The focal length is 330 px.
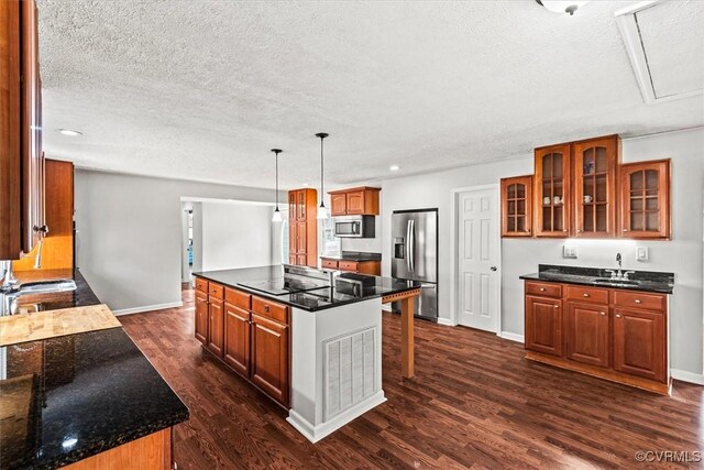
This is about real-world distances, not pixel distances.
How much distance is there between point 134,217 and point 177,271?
115 centimetres

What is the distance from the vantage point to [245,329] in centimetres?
304

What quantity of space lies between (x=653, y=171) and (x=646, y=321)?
144 centimetres

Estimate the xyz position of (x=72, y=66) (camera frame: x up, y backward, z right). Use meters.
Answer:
(0.94, -1.87, -1.56)

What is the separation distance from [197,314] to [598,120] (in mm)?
4571

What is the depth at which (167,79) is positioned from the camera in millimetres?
2037

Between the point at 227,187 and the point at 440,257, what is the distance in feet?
14.2

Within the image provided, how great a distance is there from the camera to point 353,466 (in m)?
2.05

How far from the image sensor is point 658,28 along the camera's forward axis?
5.10 feet

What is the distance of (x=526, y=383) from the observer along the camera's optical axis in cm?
312

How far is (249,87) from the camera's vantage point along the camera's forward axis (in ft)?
7.06

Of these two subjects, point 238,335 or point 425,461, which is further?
point 238,335

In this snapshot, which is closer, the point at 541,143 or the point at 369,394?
the point at 369,394

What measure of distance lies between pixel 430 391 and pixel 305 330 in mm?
1388

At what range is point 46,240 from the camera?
368 cm

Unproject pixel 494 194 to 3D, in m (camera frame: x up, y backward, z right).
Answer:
(0.55, -4.56, 1.94)

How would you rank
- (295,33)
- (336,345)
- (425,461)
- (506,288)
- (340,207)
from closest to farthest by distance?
(295,33) < (425,461) < (336,345) < (506,288) < (340,207)

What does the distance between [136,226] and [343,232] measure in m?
3.55

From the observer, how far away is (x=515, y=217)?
4.20m

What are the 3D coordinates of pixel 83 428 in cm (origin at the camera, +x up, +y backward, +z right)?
(-53, -91, -73)

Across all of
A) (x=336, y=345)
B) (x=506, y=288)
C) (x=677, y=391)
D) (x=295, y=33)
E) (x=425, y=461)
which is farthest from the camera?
(x=506, y=288)

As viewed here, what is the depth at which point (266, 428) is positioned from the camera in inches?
95.9
